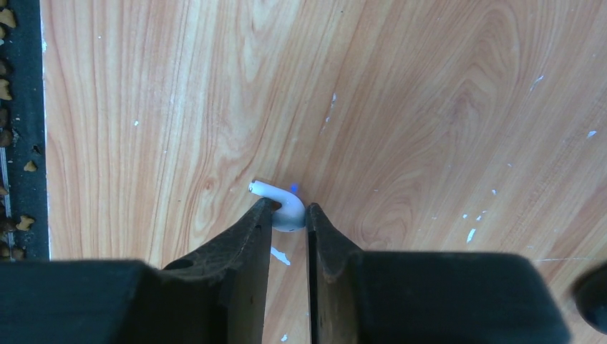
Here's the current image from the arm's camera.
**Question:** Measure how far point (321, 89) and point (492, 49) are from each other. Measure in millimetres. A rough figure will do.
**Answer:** Roughly 71 millimeters in a straight line.

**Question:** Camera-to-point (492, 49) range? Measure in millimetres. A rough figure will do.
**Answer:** That's 124 millimeters.

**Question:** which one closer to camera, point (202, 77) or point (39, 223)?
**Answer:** It looks like point (202, 77) is nearer.

